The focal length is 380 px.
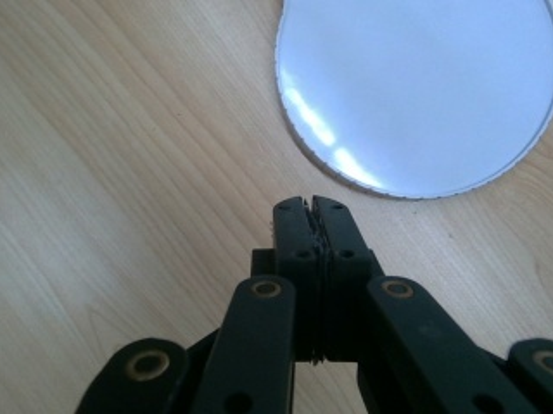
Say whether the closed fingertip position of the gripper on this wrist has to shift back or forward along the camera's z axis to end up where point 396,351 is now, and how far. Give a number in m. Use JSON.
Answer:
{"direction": "back", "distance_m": 0.054}

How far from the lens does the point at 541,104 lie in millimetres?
220

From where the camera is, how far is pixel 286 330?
6.1 cm

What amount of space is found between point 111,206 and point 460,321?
0.750ft

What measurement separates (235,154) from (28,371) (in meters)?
0.192

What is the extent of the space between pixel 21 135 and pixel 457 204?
0.924ft

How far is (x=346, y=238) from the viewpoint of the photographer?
0.088m

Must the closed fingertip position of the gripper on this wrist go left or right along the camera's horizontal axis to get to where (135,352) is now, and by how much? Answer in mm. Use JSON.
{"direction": "left", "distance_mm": 30}

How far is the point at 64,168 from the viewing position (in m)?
0.242

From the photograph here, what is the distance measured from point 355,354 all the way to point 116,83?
23.0 cm

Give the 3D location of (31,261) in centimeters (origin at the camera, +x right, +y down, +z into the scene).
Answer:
(-15.8, 3.5, 24.1)

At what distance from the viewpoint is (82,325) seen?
0.238 meters

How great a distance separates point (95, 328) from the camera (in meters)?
0.237

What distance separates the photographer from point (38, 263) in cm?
24.1

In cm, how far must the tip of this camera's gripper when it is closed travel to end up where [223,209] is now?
13.0

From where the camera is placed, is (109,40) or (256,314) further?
(109,40)

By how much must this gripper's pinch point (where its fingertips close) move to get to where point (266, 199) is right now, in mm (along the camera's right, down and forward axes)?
(-15, -11, 122)

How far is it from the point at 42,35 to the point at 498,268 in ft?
1.072

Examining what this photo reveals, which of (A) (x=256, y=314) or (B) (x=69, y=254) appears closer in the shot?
(A) (x=256, y=314)

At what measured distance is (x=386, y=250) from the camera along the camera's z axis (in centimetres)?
23.0

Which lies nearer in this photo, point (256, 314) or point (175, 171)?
point (256, 314)

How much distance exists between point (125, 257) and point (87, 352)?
0.214ft

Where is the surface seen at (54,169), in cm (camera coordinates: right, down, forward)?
(-14.4, -2.4, 24.2)

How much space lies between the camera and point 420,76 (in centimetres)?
22.5

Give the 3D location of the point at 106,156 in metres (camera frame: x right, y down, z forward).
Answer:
(-0.109, -0.033, 0.241)
